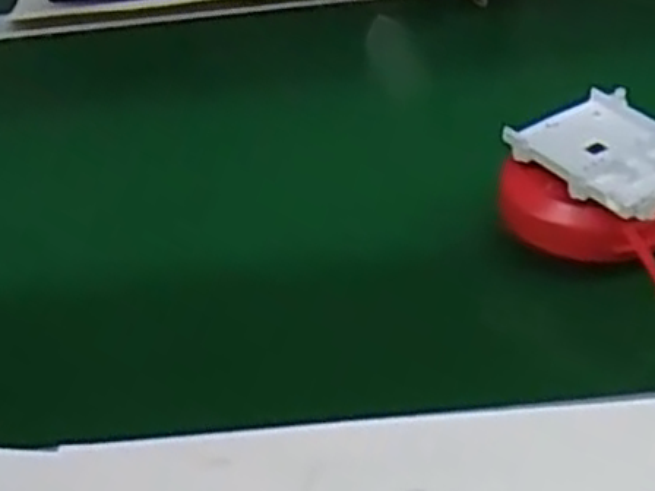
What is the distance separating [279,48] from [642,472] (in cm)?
59.0

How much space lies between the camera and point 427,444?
1.375 feet

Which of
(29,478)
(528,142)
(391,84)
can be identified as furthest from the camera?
(391,84)

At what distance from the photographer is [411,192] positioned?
3.142 ft

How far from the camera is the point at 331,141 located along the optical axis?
3.136 feet

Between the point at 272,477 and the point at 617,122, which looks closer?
the point at 272,477

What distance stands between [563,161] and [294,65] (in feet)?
1.532

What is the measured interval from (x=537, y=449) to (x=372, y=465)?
0.216 feet

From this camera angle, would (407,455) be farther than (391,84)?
No

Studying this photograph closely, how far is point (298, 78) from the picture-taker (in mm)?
928

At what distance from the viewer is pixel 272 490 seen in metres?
0.411

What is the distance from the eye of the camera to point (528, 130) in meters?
0.524

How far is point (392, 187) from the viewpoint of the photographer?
958 millimetres

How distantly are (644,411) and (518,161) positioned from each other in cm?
14.5

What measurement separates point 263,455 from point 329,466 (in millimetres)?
27

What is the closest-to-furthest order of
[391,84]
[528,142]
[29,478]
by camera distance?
[29,478] < [528,142] < [391,84]

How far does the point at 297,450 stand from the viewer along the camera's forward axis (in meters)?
0.422

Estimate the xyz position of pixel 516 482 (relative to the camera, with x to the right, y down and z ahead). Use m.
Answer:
(0.073, 0.092, 0.409)

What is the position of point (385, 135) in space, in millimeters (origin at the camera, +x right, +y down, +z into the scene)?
(53, -103, 942)

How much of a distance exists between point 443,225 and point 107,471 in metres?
0.602

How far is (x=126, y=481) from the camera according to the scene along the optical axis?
1.339ft

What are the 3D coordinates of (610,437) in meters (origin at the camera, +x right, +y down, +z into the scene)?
(0.112, 0.076, 0.419)

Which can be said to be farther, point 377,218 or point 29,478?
point 377,218
